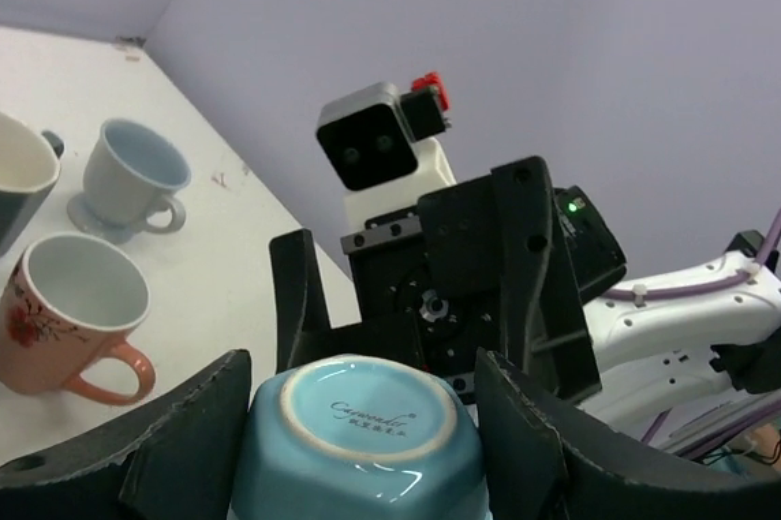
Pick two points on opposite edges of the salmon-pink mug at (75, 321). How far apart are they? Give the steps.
Real size ≈ 11.1 cm
Opposite edges: (67, 389), (86, 235)
Apparent size = sqrt((86 - 67)^2 + (389 - 235)^2) = 155 px
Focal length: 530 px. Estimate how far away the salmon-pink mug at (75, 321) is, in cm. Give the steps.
Depth = focal length * real size / apparent size = 530 * 11.1 / 155 = 38.0 cm
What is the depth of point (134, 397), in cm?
36.5
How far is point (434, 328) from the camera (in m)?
0.251
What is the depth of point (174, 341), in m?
0.498
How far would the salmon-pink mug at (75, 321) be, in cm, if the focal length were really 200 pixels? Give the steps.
Depth = focal length * real size / apparent size = 200 * 11.1 / 155 = 14.3 cm
